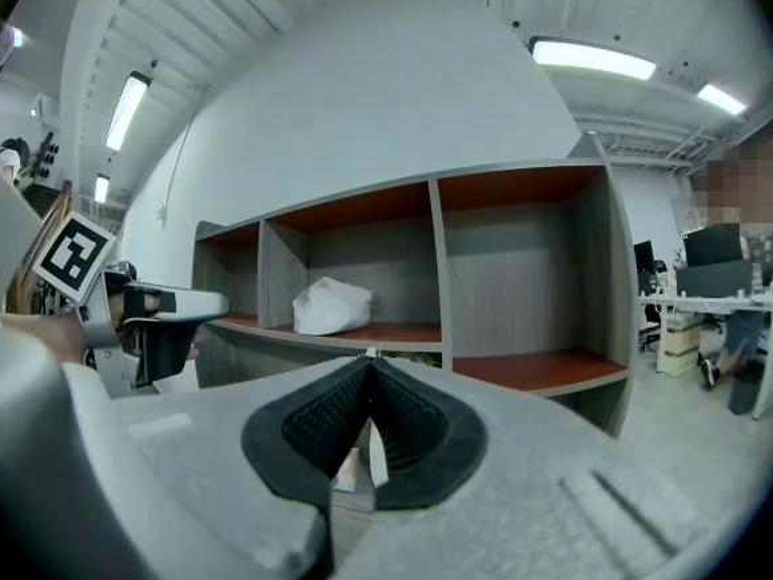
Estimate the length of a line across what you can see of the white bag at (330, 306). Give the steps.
Real size ≈ 12.3 cm
Edges: (294, 306), (369, 306)
Size in the image = 369 - 294 = 75 px
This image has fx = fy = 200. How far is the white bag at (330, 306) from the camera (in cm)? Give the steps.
Distance = focal length · real size / size in the image = 200 · 12.3 / 75 = 32.8 cm
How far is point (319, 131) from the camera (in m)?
0.491
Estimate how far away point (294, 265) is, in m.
0.414
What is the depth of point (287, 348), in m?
0.451
